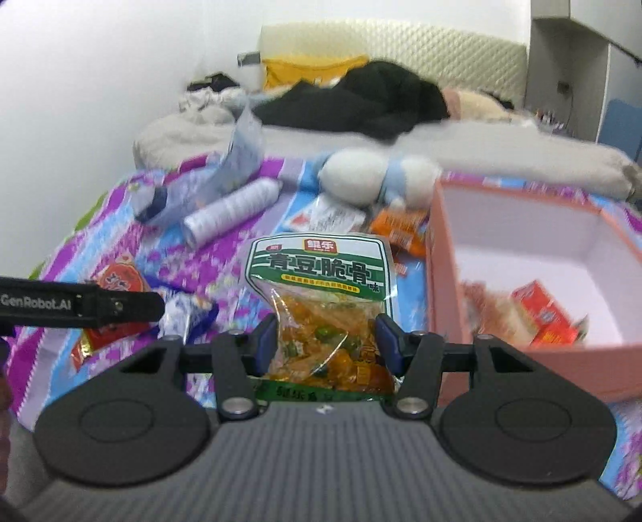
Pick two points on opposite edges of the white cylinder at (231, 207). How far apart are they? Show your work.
True size ≈ 5.8 cm
Opposite edges: (225, 196), (240, 224)
Size in the image = √((240 − 225)² + (224 − 196)²) = 32 px
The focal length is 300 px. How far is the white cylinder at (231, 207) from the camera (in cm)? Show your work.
Distance from the camera = focal length × true size ÷ size in the image = 300 × 5.8 ÷ 32 = 54.4 cm
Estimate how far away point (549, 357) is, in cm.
16.9
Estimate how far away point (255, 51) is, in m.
1.743
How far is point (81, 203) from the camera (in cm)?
96.4
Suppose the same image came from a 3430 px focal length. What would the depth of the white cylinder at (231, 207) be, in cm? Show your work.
Distance from the camera = focal length × true size ÷ size in the image = 3430 × 5.8 ÷ 32 = 621.7 cm
